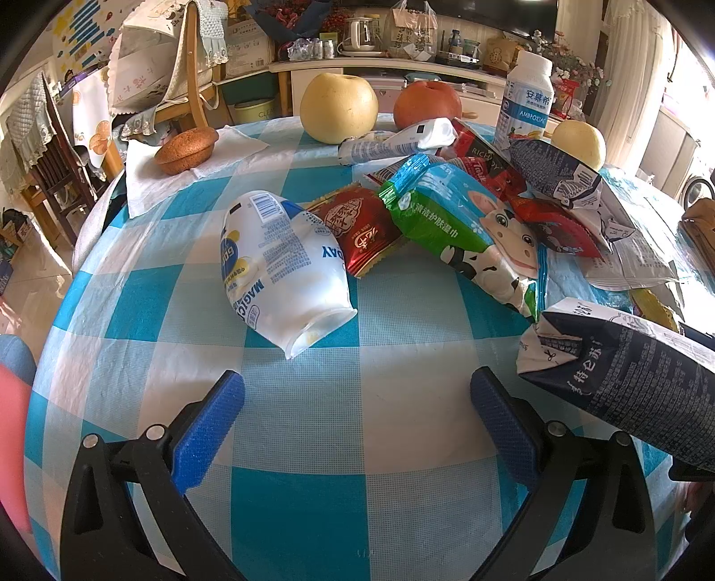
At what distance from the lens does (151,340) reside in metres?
0.121

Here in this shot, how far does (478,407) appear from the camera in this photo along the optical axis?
9.9 cm

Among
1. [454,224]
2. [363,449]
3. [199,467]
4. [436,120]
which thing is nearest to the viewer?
[199,467]

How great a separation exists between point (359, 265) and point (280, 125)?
280mm

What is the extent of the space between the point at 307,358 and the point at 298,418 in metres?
0.028

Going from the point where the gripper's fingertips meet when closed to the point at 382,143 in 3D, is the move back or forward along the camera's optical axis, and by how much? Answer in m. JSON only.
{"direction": "forward", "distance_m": 0.041}

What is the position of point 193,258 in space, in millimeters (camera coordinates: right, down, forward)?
(-109, -24, 157)

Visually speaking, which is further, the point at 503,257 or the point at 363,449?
the point at 503,257

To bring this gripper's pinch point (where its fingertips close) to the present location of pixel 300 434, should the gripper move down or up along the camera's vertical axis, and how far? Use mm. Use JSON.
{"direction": "down", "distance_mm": 22}

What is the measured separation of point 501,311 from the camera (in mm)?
136

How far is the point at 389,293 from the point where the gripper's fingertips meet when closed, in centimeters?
4.1

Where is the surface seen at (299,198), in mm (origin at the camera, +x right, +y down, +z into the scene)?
(-44, -73, 192)

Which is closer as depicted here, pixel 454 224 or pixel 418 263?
pixel 454 224

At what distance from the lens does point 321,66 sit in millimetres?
900

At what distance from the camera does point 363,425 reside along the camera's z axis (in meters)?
0.103

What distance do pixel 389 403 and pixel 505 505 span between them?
0.072m

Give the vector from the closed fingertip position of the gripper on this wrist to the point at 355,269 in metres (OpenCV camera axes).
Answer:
(-0.002, -0.047, 0.003)

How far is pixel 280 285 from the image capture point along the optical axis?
107mm

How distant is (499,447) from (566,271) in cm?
14.4

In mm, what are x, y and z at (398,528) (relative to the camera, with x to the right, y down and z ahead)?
(15, 90, 77)

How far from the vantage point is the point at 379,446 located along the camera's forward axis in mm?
98

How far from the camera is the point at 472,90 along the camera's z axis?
997 mm

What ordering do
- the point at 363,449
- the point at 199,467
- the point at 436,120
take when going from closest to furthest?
the point at 199,467 < the point at 363,449 < the point at 436,120

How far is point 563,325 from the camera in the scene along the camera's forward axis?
8.1 cm

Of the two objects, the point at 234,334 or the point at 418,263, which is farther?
the point at 418,263

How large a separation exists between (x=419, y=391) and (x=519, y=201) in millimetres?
129
